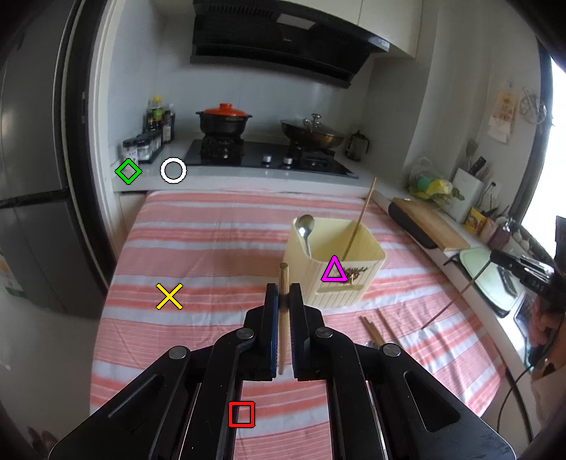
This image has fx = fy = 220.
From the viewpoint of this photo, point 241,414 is 21.2 centimeters away.
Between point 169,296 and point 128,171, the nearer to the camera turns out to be point 169,296.
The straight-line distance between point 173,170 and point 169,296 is 47.4 centimeters.
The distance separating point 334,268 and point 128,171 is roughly 71.7 centimeters.
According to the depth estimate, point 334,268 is 32.4 centimeters from the camera.
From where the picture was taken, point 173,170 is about 64.6 centimeters away.
